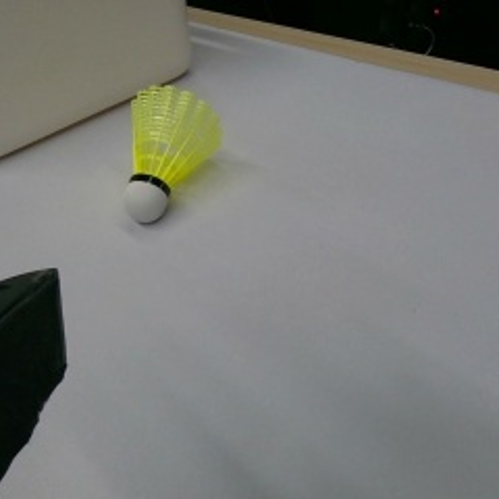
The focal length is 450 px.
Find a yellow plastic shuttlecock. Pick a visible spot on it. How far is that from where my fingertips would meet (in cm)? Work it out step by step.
Where the fingertips would meet: at (273, 284), depth ≈ 11.2 cm
Yellow plastic shuttlecock: at (175, 121), depth ≈ 27.9 cm
Ahead = object depth - fingertip depth = 27.9 - 11.2 = 16.7 cm
Right of the fingertips ≈ -4.7 cm
Down from the fingertips ≈ -8.8 cm
Distance = √(ahead² + right² + down²) = √(16.7² + (-4.7)² + (-8.8)²) = 19.5 cm
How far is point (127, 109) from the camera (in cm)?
40.0
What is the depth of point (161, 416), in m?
0.18
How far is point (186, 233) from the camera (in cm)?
26.6
